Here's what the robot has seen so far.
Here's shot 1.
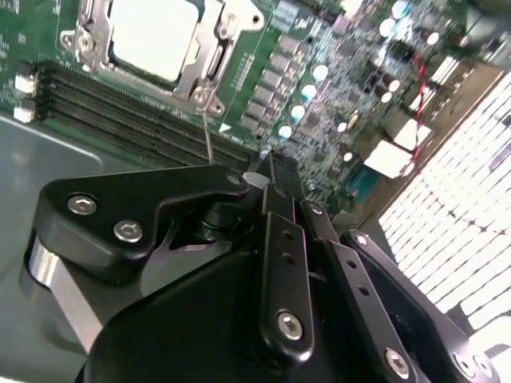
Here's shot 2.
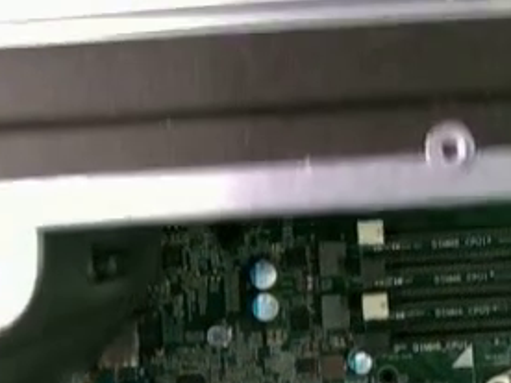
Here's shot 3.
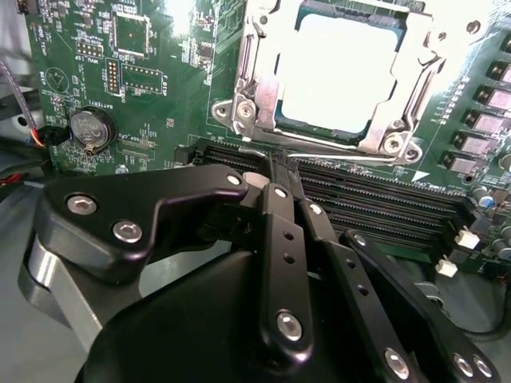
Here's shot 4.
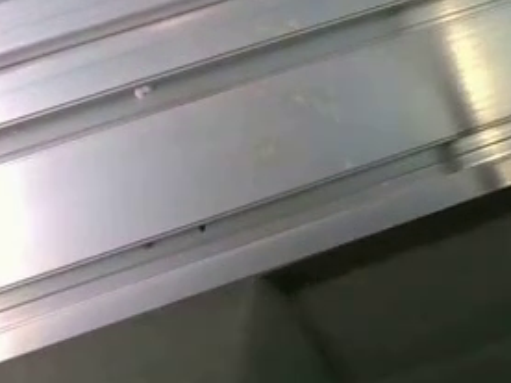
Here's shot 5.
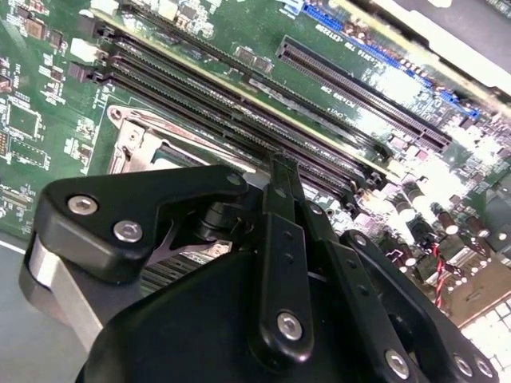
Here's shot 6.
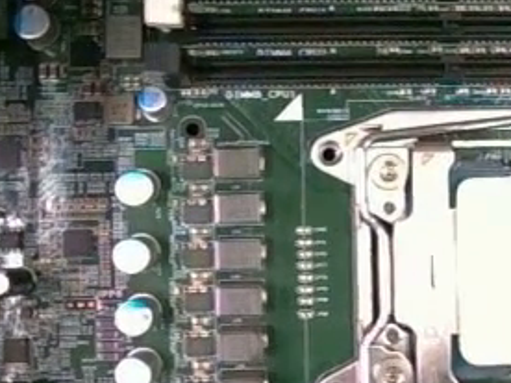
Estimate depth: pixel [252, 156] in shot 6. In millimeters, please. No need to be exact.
166 mm
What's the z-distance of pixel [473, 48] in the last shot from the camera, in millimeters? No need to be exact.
171 mm
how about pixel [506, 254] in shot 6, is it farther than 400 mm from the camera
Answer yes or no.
No
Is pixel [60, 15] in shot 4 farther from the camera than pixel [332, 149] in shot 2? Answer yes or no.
Yes
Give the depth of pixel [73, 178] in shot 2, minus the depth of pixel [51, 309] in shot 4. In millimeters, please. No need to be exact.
-129 mm
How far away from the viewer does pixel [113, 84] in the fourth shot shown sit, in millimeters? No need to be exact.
198 mm
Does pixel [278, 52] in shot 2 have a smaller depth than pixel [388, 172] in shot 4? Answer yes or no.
Yes
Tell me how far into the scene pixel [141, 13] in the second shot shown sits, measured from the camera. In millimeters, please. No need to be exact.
259 mm
